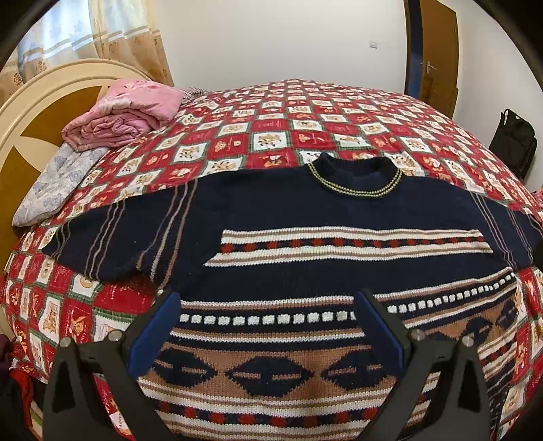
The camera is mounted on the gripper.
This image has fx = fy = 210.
Locate a navy knitted sweater and estimate the distance from the camera (millimeters). (Use "none" if it's out of view.)
Answer:
(305, 210), 260 mm
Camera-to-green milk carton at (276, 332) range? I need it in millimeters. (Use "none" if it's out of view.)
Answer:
none
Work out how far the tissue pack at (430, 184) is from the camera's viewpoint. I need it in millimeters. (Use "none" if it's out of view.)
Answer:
none
Where in the image do you see a red checked bedspread, and how far from the camera (in millimeters)? (Use "none" if it's out of view.)
Answer:
(305, 115), 553 mm
At which pixel can you see a folded pink blanket, and how far away, in millimeters? (Use "none" if it's out of view.)
Answer:
(126, 115), 570 mm
